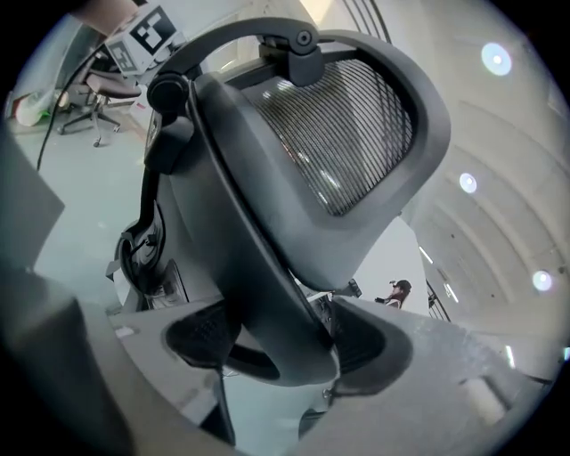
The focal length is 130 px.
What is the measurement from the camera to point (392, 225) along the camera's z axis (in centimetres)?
361.0

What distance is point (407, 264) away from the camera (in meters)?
2.881

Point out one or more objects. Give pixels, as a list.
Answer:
- bar [258,258]

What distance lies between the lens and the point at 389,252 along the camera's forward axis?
10.834 ft

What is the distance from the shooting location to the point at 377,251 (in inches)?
138.21

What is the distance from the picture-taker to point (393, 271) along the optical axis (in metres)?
3.022
